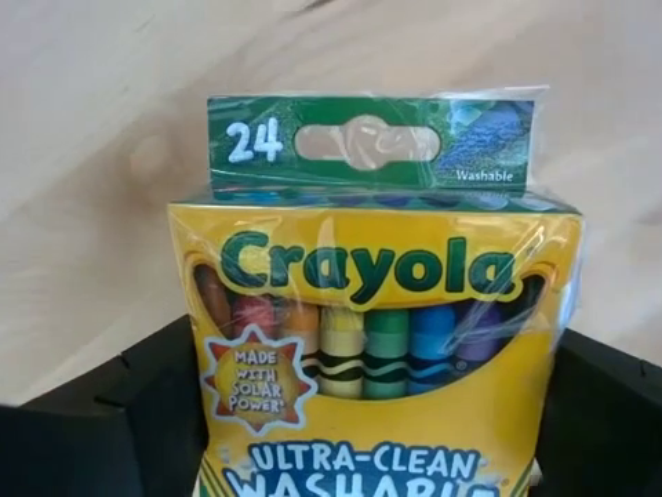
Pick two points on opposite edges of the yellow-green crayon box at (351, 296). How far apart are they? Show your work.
Actual span ≈ 6.9 cm
Opposite edges: (186, 296), (573, 296)
Span in the image = 573 - 186 = 387 px
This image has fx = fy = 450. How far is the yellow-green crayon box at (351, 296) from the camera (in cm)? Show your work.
Depth = focal length × actual span / span in the image = 450 × 6.9 / 387 = 8.0 cm
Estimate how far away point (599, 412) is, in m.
0.07
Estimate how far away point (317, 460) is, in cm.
8.6
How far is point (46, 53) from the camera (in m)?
0.12
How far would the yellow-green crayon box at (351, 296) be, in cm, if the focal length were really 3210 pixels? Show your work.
Depth = focal length × actual span / span in the image = 3210 × 6.9 / 387 = 57.2 cm
